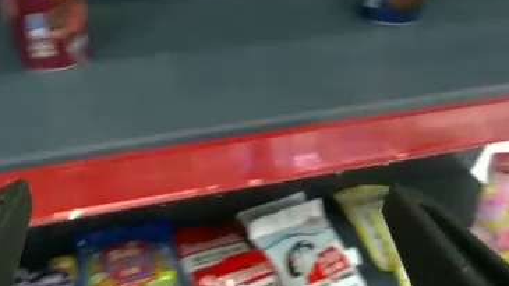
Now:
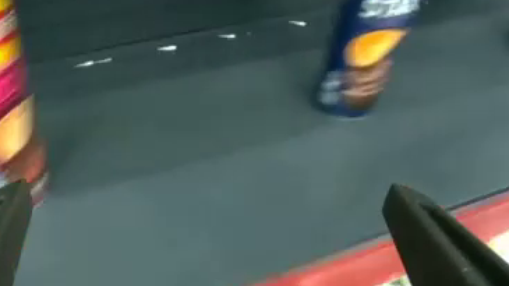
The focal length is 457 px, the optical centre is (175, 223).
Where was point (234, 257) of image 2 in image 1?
[258, 106]
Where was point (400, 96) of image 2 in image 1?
[448, 12]
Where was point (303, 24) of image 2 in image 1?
out of view
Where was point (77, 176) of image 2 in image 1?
[117, 50]
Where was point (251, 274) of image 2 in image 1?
[273, 118]
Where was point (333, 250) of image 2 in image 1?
[360, 108]
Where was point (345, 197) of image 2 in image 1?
[378, 74]
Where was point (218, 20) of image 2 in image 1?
out of view
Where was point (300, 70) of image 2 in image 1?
out of view
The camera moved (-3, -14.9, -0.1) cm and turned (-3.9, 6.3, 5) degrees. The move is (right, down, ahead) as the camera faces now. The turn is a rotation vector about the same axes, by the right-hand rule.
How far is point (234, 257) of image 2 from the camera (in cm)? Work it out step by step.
Match in image 1: (258, 106)
Lens distortion: small
Corrected for the turn = (258, 106) rotated by (3.9, -6.3, -5) degrees = (196, 69)
Shift in y = 69 - 257 = -188 px
Pixels from centre = 69 - 223 = -154 px
Depth = (focal length * move down - pixels from centre * move ahead) / shift = (457 * (-14.9) - (-154) * (-0.1)) / (-188) = (-6809.3 - 15.4) / (-188) = -6824.7 / (-188) = 36.3 cm
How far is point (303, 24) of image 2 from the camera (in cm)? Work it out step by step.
Match in image 1: out of view, so can't triangulate
Depth: about 55.9 cm
